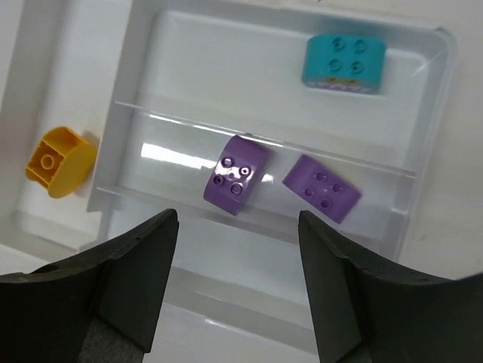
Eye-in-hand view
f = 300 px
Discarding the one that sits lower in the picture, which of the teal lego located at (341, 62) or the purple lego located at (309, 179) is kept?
The teal lego
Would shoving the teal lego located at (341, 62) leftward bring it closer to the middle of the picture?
Yes
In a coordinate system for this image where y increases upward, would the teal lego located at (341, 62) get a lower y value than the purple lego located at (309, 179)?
No
